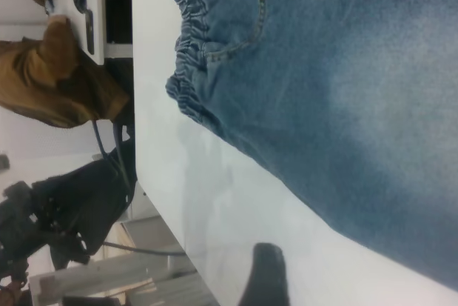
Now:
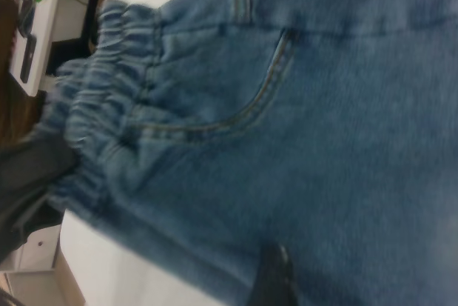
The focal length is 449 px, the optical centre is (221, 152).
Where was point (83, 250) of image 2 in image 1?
[154, 181]
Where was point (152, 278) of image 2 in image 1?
[197, 187]
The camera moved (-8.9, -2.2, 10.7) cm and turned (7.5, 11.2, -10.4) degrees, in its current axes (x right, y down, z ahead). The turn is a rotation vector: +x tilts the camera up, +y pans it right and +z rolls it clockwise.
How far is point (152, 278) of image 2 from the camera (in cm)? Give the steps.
Same point in image 1: (197, 187)
Lens distortion: small
Corrected for the turn = (197, 187) rotated by (-7.5, -11.2, 10.4) degrees = (94, 236)
Disparity in x = 94 − 152 = -58 px
Pixels from centre = 94 − 221 = -127 px
Depth = (focal length × move right − pixels from centre × move ahead) ÷ disparity = (449 × (-8.9) − (-127) × 10.7) ÷ (-58) = (-3996.1 − (-1358.9)) ÷ (-58) = -2637.2 ÷ (-58) = 45.5 cm
